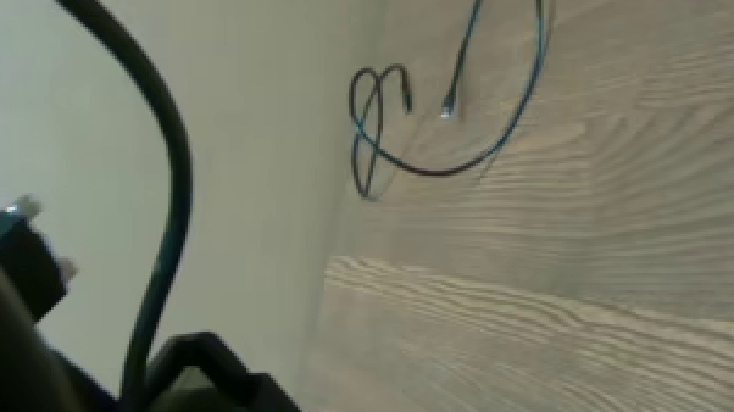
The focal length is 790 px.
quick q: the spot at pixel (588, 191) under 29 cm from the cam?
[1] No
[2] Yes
1
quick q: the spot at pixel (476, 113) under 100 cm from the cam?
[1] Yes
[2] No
1
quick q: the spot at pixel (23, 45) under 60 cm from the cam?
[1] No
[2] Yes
1
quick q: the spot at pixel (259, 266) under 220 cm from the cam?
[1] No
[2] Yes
2
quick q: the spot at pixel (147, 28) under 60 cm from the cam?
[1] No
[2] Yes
1
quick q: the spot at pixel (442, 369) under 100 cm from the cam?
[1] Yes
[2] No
1
